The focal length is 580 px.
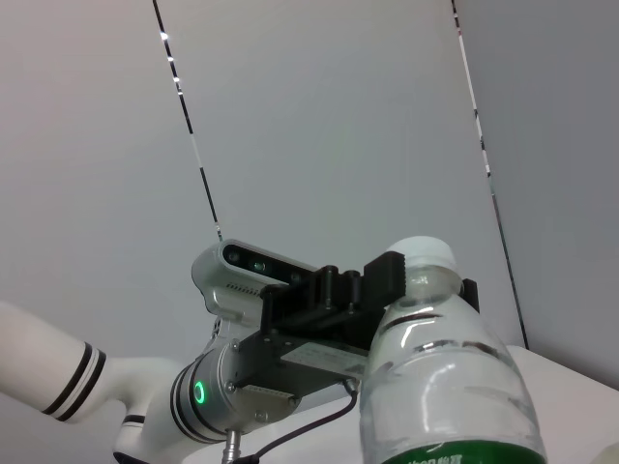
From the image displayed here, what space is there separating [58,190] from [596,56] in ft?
2.145

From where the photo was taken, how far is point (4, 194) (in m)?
0.752

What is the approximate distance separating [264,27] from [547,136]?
39.5cm

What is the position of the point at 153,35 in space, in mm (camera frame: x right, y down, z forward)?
(-212, -258, 768)

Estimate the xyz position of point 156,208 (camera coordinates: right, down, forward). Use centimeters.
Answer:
(-21.6, -3.4, 79.1)

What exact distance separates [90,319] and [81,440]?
0.547 ft

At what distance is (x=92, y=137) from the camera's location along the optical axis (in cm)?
76.6

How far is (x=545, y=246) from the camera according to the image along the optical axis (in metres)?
0.798

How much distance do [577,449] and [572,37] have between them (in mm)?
430

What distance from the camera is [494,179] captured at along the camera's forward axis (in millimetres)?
870

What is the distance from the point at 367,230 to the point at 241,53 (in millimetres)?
302

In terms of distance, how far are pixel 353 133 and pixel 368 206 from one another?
0.349 feet

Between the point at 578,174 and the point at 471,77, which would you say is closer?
the point at 578,174

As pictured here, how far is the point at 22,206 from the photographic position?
2.487 ft

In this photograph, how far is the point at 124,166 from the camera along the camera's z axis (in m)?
0.778

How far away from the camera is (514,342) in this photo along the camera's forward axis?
3.015 feet

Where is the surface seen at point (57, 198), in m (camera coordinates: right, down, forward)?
(-0.335, -0.045, 0.766)

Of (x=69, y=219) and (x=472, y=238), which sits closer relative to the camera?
(x=69, y=219)

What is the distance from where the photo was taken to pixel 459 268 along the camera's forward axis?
890 millimetres

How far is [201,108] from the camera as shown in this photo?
2.593 ft
